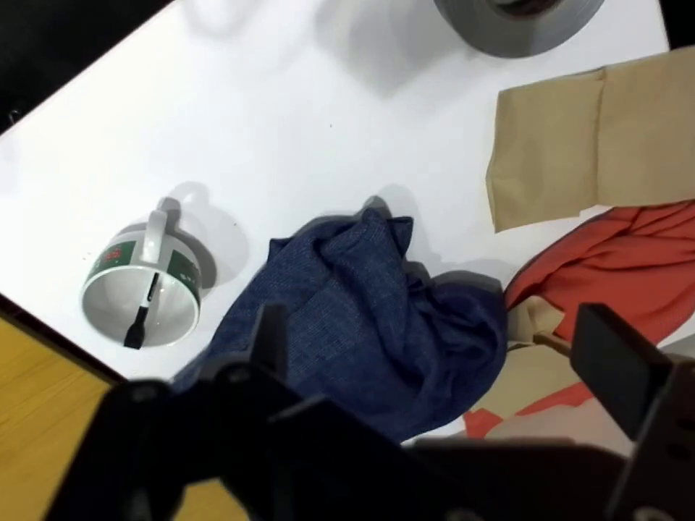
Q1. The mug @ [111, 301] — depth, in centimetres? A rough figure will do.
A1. The mug @ [111, 301] sits about 60 cm away.

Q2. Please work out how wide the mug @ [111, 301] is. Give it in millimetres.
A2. Something like 127 mm.

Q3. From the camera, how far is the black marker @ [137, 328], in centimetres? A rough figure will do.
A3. The black marker @ [137, 328] sits about 60 cm away.

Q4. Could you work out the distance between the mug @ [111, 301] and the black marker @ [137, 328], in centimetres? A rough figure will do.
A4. I'd say 4 cm.

